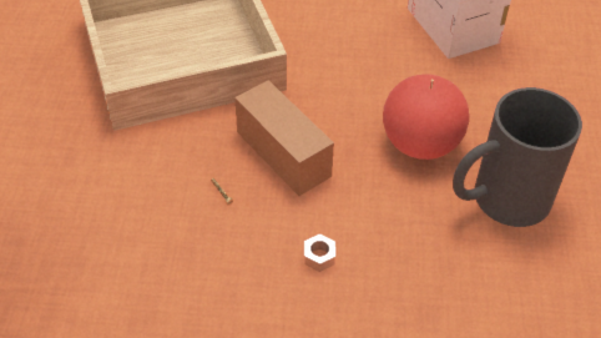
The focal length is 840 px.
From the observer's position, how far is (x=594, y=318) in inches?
27.17

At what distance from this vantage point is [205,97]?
2.706 feet

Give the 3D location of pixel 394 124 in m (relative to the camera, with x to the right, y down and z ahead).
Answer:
(0.086, -0.041, 0.760)

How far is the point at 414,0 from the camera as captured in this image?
91.8cm

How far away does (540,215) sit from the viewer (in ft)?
2.433

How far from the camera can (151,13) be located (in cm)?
92.5

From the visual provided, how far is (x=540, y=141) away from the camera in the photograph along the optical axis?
2.472 ft

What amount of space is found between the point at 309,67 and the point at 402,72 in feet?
0.318

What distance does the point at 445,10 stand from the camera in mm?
859

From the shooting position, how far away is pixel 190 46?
891 mm

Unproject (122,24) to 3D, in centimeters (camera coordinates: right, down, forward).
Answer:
(-19.3, -15.8, 91.3)

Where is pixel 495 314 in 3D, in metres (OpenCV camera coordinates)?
(0.161, 0.120, 0.692)

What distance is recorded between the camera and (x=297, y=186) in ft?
2.493
